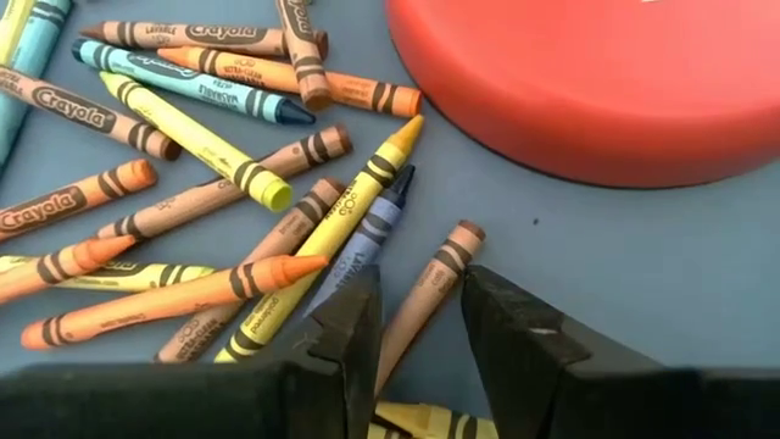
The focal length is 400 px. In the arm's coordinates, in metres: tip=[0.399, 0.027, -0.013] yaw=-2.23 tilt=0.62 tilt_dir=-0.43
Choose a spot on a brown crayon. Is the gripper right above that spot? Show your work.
Brown crayon: pixel (425, 293)
Going straight down, the gripper lands at: (429, 287)
Offset right in the picture: about -0.001 m
Offset up in the picture: about -0.002 m
Picture right, in the arm's axes = (cos(yaw), sin(yaw)) = (cos(-2.23), sin(-2.23)) = (-0.612, -0.790)
Picture up, in the arm's axes = (-sin(yaw), cos(yaw)) = (0.790, -0.612)
Move = offset right * picture right + offset up * picture up = -0.001 * (-0.612, -0.790) + (-0.002) * (0.790, -0.612) = (-0.001, 0.002) m
New position = tip + move = (0.399, 0.027) + (-0.001, 0.002) = (0.398, 0.029) m
Distance to move = sqrt((-0.001)^2 + 0.002^2) = 0.002 m
Lined up (within 0.02 m)? 0.002 < 0.02, so yes
